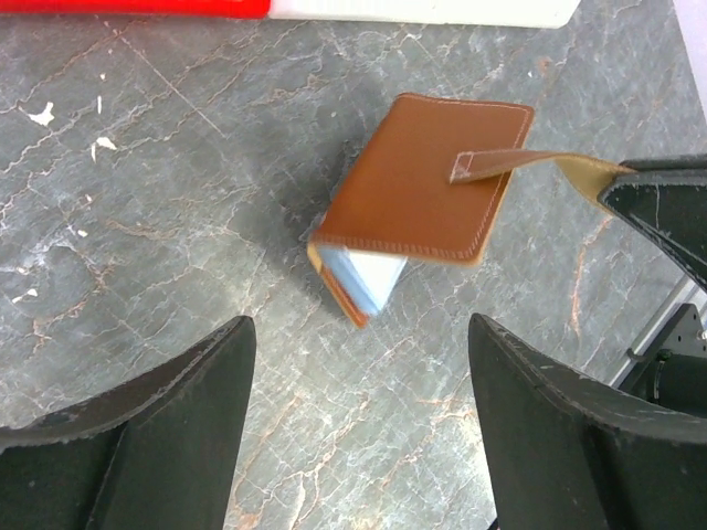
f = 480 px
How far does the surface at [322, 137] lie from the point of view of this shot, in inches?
I'd estimate 10.8 in.
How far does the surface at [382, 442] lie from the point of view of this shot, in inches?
I'd estimate 11.4 in.
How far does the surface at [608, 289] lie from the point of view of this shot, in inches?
I'd estimate 16.5 in.
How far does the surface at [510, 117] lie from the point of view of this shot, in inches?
I'd estimate 8.9 in.
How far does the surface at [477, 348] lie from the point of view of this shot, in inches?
I'd estimate 5.3 in.
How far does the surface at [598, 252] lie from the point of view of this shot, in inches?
I'd estimate 16.3 in.
